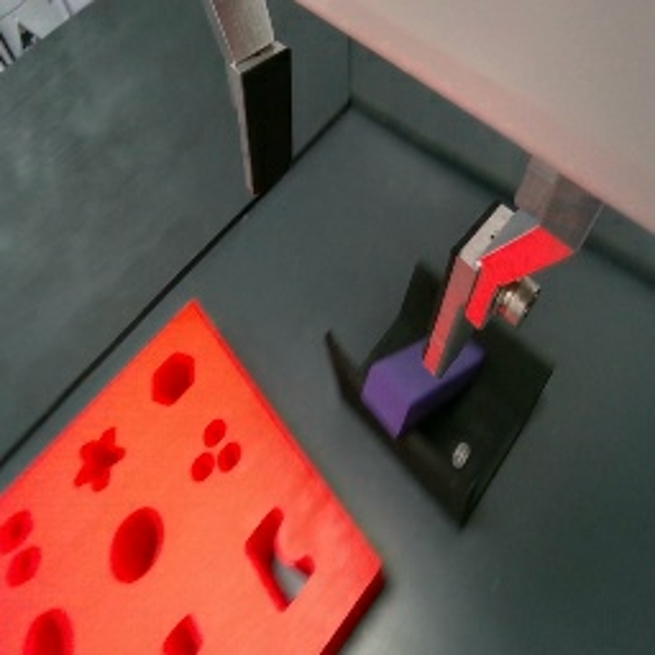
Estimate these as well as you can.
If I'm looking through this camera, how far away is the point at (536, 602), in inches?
Somewhere near 10.0 in.
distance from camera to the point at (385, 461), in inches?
Looks like 12.3 in.
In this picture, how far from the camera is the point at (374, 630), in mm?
Around 266 mm.
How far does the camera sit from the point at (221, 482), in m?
Roughly 0.278 m from the viewpoint.
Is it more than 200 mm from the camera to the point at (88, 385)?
yes
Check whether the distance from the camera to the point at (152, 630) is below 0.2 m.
no
